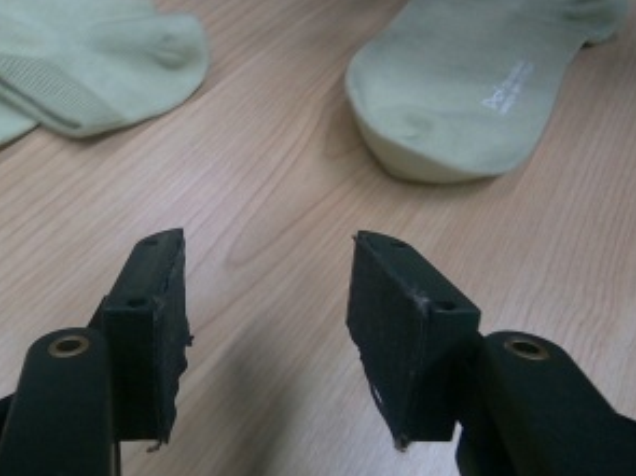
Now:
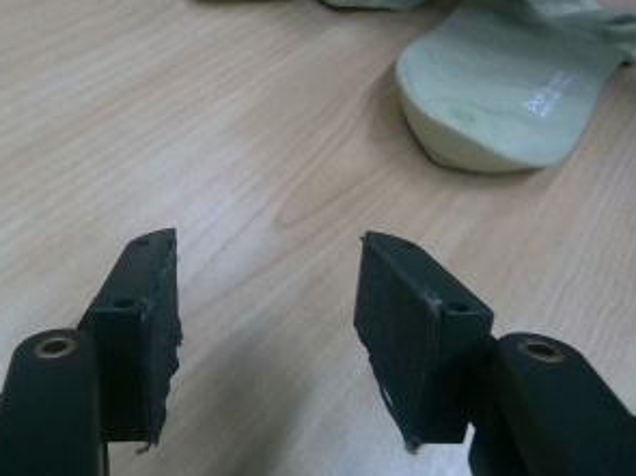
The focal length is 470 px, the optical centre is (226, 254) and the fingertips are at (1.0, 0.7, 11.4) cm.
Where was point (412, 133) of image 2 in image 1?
[366, 147]
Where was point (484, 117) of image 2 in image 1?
[441, 122]
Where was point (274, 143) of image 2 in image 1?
[223, 171]
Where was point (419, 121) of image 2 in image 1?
[372, 135]
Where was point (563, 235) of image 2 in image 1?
[529, 244]
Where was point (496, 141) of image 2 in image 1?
[455, 147]
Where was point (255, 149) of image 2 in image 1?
[203, 181]
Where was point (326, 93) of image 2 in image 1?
[276, 110]
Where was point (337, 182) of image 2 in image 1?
[291, 208]
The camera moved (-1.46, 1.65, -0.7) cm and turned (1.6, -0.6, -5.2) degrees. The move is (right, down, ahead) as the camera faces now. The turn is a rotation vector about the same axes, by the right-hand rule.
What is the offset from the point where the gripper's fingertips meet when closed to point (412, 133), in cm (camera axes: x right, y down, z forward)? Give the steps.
Match in image 1: (366, 147)
Lens distortion: small
With the camera's turn undone = (366, 147) rotated by (-1.6, 0.6, 5.2) degrees = (379, 174)
Shift in y = 174 - 133 = 41 px
Pixels from centre = 174 - 254 = -80 px
Depth = (focal length × move down - pixels from centre × move ahead) / shift = (470 × 1.65 - (-80) × (-0.7)) / 41 = (775.5 - 56) / 41 = 719.5 / 41 = 17.5 cm
Right of the camera = (x - centre x) × depth / focal length = (412 - 226) × 17.5 / 470 = 6.9 cm
Down from the camera = (y - centre y) × depth / focal length = (133 - 254) × 17.5 / 470 = -4.5 cm
From the fingertips = (right, down, depth) - fingertips = (6.9, -4.5, 17.5) - (1.0, 0.7, 11.4) = (5.9, -5.2, 6.1) cm
Is that point where the fingertips would close? no
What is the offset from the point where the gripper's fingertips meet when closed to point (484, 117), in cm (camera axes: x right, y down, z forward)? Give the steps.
Match in image 1: (441, 122)
Lens distortion: small
With the camera's turn undone = (441, 122) rotated by (-1.6, 0.6, 5.2) degrees = (456, 156)
Shift in y = 156 - 117 = 39 px
Pixels from centre = 156 - 254 = -98 px
Depth = (focal length × move down - pixels from centre × move ahead) / shift = (470 × 1.65 - (-98) × (-0.7)) / 39 = (775.5 - 68.6) / 39 = 706.9 / 39 = 18.1 cm
Right of the camera = (x - centre x) × depth / focal length = (484 - 226) × 18.1 / 470 = 9.9 cm
Down from the camera = (y - centre y) × depth / focal length = (117 - 254) × 18.1 / 470 = -5.3 cm
From the fingertips = (right, down, depth) - fingertips = (9.9, -5.3, 18.1) - (1.0, 0.7, 11.4) = (8.9, -6.0, 6.7) cm
Is that point where the fingertips would close? no
